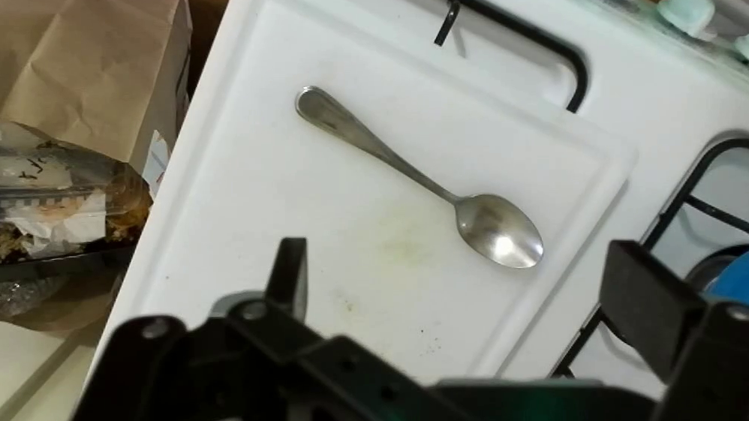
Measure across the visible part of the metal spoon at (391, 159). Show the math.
Physical span ≈ 20.4 cm
Edges: (297, 96), (540, 258)
Span in the image = sqrt((540 - 297)^2 + (258 - 96)^2) = 292 px
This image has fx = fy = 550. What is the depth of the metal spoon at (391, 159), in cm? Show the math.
Distance = focal length * physical span / span in the image = 550 * 20.4 / 292 = 38.4 cm
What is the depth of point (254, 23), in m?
0.349
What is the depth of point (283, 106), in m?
0.363
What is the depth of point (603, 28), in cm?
37.9
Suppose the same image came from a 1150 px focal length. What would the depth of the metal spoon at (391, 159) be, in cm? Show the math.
Distance = focal length * physical span / span in the image = 1150 * 20.4 / 292 = 80.3 cm
